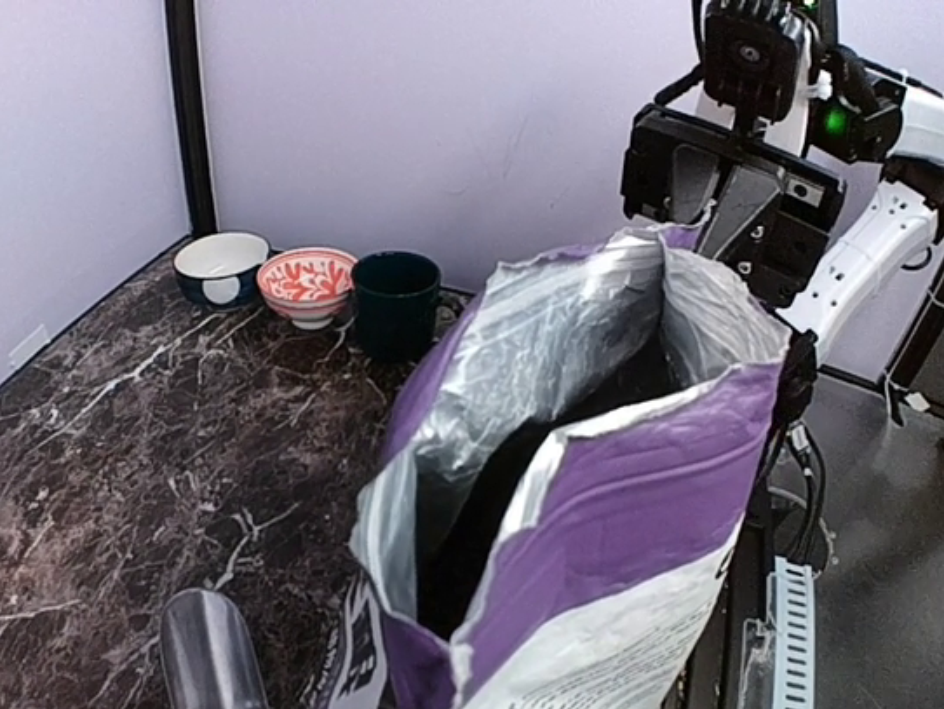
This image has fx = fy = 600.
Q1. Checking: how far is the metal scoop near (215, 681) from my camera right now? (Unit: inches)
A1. Close to 12.8 in.

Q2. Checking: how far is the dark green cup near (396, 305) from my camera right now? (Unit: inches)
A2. Close to 22.0 in.

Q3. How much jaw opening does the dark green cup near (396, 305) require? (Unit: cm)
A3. Around 8.0 cm, I'd say.

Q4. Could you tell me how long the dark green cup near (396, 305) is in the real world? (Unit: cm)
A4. Roughly 11.7 cm.

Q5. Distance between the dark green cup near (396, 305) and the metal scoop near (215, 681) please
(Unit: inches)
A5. About 14.5 in, straight-line.

